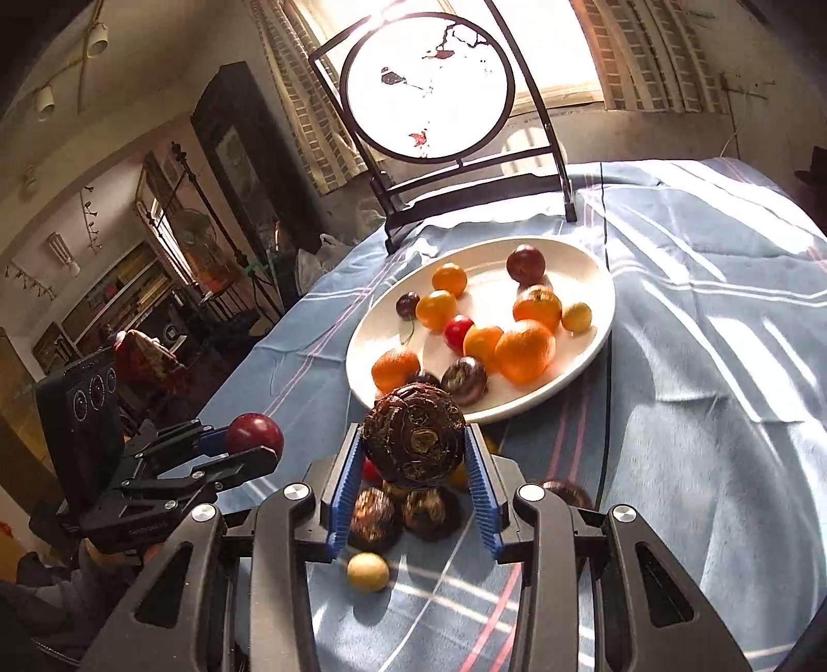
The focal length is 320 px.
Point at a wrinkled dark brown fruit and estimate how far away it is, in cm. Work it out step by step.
Location: (414, 428)
Edges: (386, 395), (445, 479)
Apparent span = √((445 - 386)² + (479 - 395)²) = 103 px
Real span ≈ 3.8 cm
Distance = focal length × real span / apparent span = 320 × 3.8 / 103 = 11.8 cm
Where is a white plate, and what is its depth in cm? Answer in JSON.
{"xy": [575, 274], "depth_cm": 27.3}
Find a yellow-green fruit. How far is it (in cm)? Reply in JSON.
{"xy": [368, 575], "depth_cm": 14.8}
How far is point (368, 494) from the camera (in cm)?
19.5
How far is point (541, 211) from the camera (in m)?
0.473
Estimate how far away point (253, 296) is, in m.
2.319
